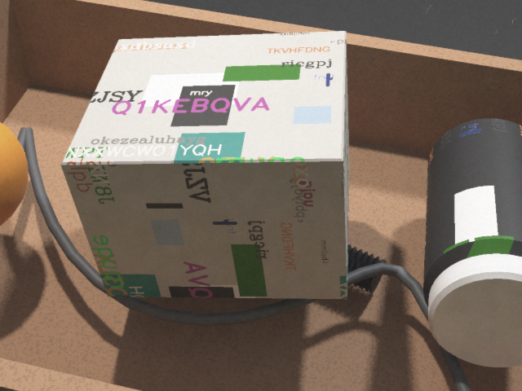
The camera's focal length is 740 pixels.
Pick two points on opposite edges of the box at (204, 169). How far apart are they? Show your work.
Real size ≈ 12.6 cm
Endpoints: (204, 36), (204, 296)
Apparent size = 296 - 36 = 260 px
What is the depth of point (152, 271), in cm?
33.6
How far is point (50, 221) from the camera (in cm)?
37.7
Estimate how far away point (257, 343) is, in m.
0.370
